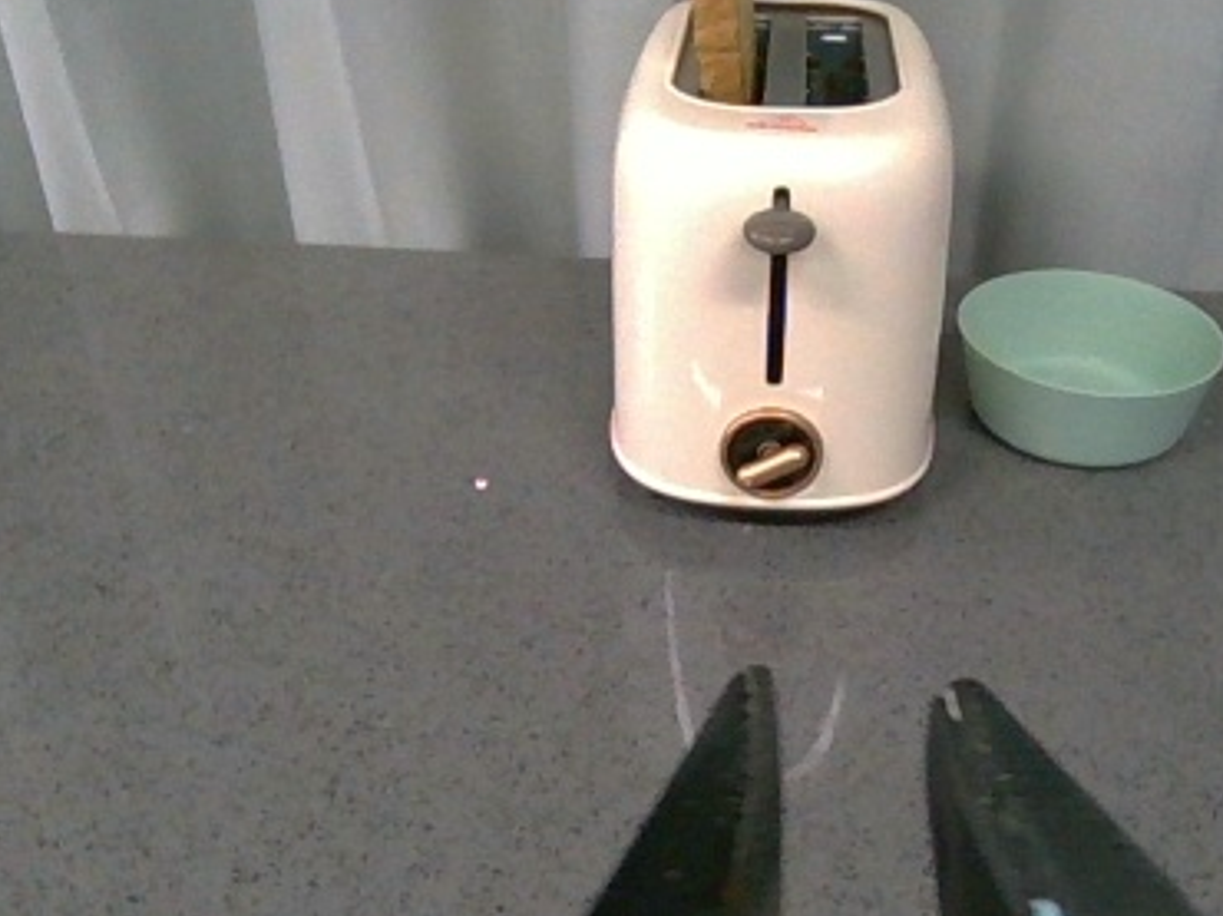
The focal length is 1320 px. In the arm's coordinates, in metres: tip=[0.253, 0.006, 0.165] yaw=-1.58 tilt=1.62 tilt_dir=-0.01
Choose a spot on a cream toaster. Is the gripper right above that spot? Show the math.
Cream toaster: at (781, 223)
Where the gripper would land: below the image
Error right in the image: about 0.013 m
Error up in the image: about 0.347 m
Image right, in the arm's axes = (cos(yaw), sin(yaw)) = (cos(-1.58), sin(-1.58)) = (-0.009, -1.000)
Image up, in the arm's axes = (-sin(yaw), cos(yaw)) = (1.000, -0.009)
Move = error right * image right + error up * image up = 0.013 * (-0.009, -1.000) + 0.347 * (1.000, -0.009) = (0.347, -0.016) m
Goal = tip + move = (0.253, 0.006) + (0.347, -0.016) = (0.600, -0.010) m
Distance to move = sqrt(0.347^2 + (-0.016)^2) = 0.347 m
Lined up (within 0.02 m)? 0.347 >= 0.02, so no
